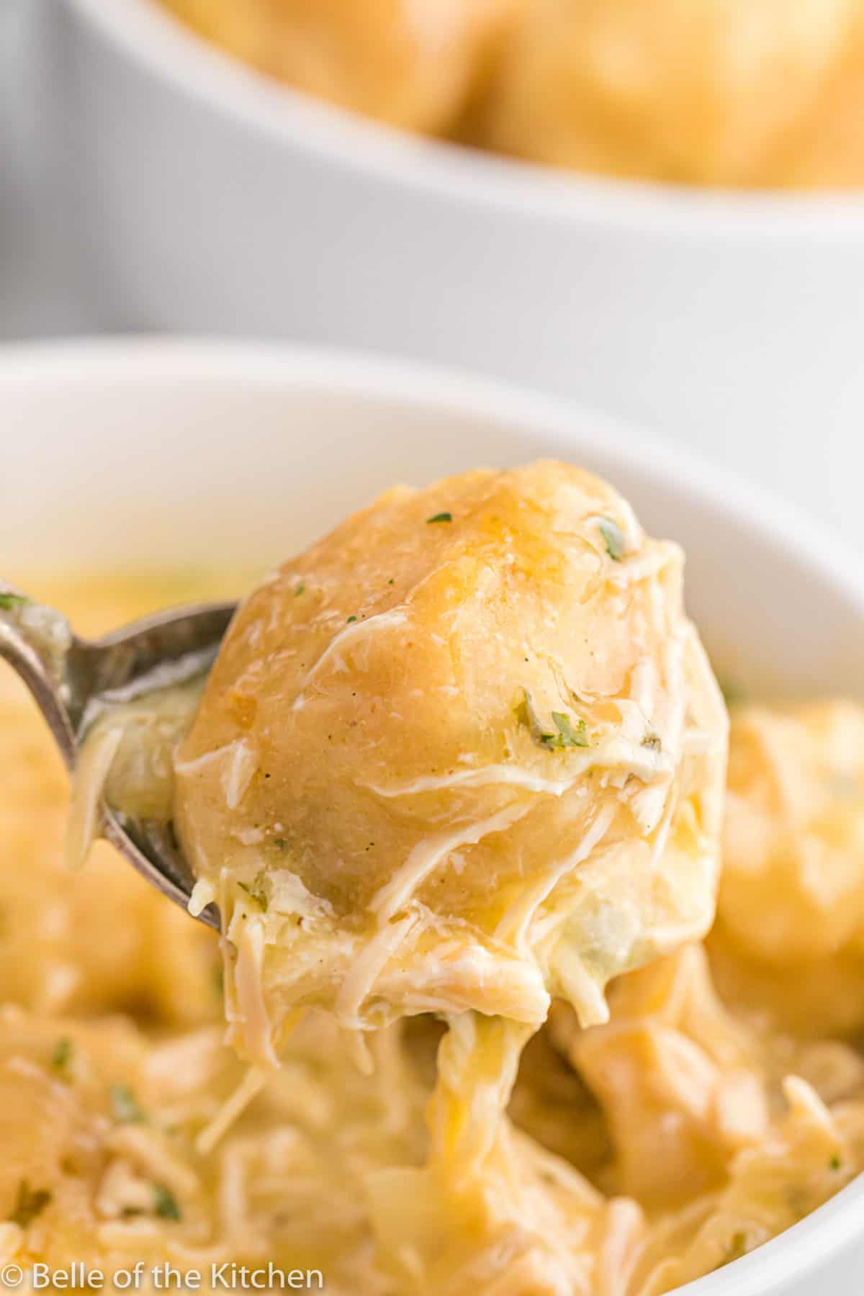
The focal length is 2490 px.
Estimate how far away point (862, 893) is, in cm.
25.9
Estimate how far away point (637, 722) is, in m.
0.208
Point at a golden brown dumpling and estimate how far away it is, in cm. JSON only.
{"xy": [460, 758], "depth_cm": 20.5}
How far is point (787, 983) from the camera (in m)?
0.259
